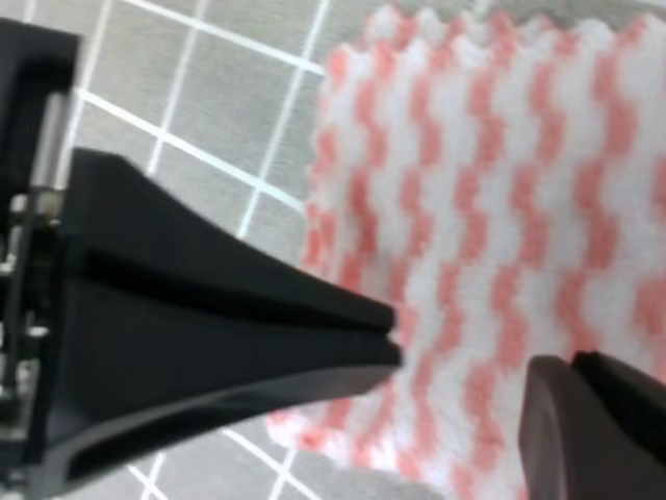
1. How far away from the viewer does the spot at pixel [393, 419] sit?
Looks like 177 millimetres.
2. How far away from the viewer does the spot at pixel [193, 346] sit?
Looks like 105 millimetres.
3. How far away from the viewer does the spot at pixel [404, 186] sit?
Looks like 174 millimetres.
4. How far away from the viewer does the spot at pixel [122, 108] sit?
Looks like 238 millimetres.
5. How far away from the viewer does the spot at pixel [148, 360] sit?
Looks like 99 millimetres.
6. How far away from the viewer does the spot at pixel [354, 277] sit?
Looks like 183 millimetres.
